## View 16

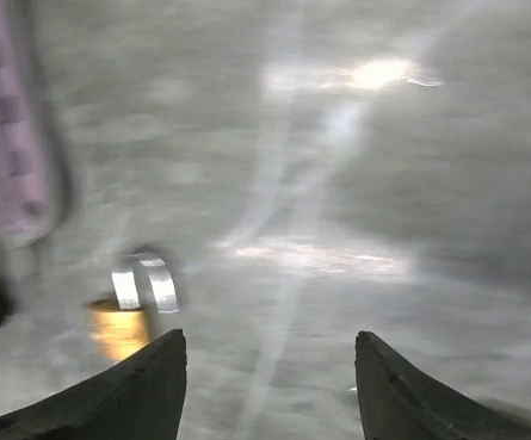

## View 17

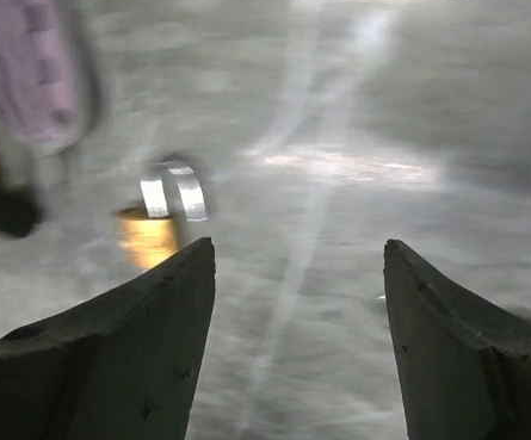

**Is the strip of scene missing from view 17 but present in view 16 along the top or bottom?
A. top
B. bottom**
A

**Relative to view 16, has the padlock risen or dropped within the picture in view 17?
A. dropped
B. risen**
B

